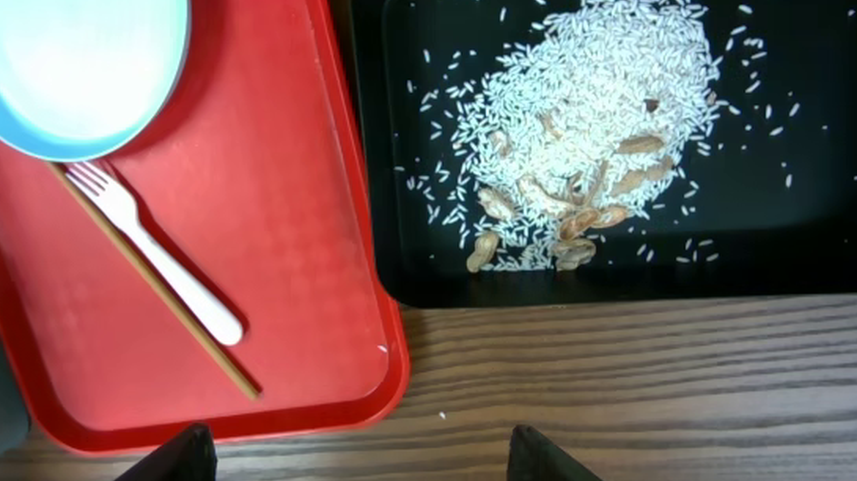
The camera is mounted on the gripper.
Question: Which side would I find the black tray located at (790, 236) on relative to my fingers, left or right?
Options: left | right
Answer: right

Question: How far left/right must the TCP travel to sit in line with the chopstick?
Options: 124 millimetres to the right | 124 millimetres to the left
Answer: 124 millimetres to the left

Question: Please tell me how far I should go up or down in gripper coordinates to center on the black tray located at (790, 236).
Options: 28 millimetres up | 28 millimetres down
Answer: 28 millimetres down

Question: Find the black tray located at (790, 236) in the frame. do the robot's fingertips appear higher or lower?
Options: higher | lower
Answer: lower

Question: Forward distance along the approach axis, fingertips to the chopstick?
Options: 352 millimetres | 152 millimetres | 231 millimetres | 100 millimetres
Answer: 231 millimetres

